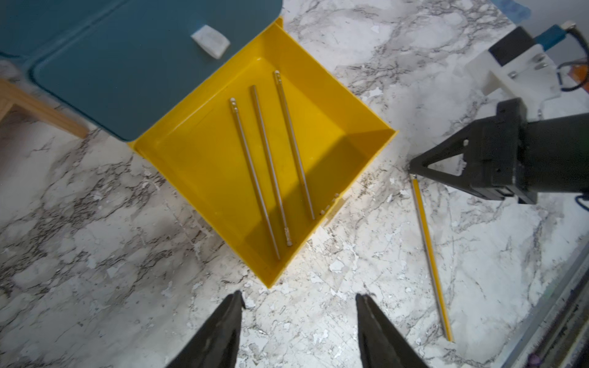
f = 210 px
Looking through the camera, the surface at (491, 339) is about 23.0 cm away.
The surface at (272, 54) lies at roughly 26.0 cm from the camera.
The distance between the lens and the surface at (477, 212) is 26.4 cm.
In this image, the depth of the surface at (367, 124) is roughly 22.9 cm.
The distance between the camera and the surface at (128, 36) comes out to 12.0 cm.
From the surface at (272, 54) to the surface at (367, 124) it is 14.6 cm.
